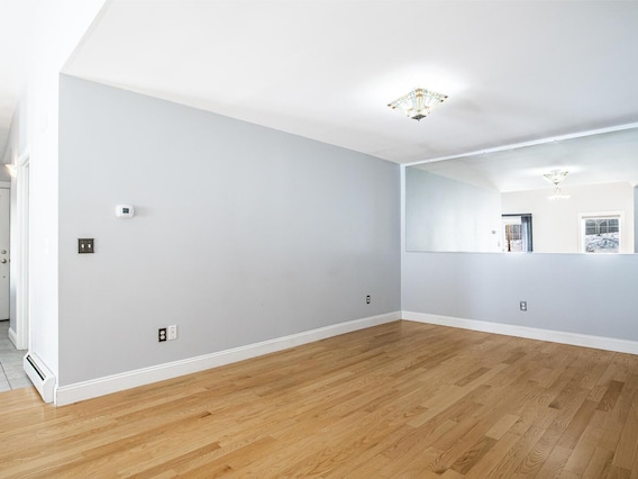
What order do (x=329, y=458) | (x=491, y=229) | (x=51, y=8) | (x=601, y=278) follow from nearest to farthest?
1. (x=329, y=458)
2. (x=51, y=8)
3. (x=601, y=278)
4. (x=491, y=229)

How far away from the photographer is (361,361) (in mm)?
3692

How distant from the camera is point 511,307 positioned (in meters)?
4.82

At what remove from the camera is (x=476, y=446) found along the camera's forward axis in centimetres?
215

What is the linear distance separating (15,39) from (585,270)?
238 inches

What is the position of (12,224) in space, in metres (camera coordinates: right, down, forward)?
(-3.97, -0.20, 4.72)

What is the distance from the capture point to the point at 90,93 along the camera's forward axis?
2.77 metres

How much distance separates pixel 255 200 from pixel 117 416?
7.26 ft

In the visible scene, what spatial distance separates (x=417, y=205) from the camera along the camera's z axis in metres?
5.69

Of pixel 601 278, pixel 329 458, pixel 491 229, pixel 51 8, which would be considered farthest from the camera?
pixel 491 229

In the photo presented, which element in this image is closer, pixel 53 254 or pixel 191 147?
pixel 53 254

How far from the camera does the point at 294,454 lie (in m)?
2.04

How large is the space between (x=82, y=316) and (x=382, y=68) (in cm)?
283

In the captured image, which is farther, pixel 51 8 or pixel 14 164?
pixel 14 164

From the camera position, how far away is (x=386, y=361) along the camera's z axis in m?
3.70

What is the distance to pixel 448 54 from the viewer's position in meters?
2.46

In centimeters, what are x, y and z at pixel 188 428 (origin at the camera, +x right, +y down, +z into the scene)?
(-82, 118, 230)

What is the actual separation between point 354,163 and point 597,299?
3209 millimetres

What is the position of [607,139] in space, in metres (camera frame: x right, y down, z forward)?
(3.05, -1.05, 4.03)

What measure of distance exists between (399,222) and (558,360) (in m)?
2.75

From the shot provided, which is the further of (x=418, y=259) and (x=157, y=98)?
(x=418, y=259)

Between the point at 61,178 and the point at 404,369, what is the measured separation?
324cm

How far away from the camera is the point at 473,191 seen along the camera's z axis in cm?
522
